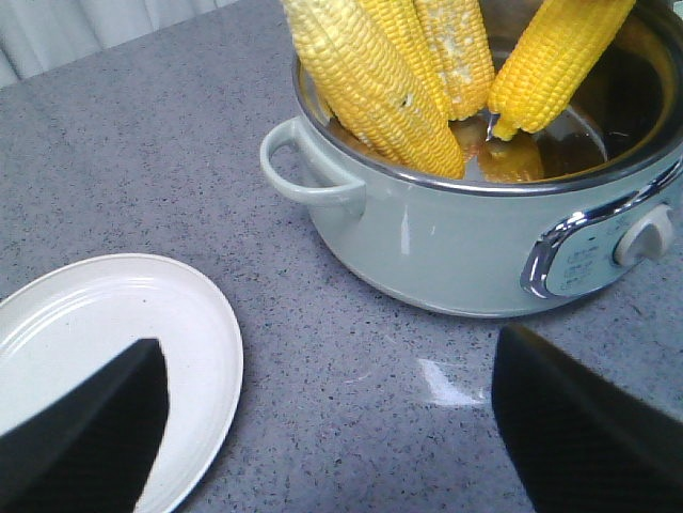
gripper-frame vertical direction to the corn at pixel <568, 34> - Up.
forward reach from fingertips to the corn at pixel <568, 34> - 25.2 centimetres.
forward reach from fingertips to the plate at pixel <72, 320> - 23.1 centimetres.
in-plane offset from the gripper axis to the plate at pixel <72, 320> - Left by 17.8 centimetres, down by 12.4 centimetres.
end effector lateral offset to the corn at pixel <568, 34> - Right by 15.4 centimetres.
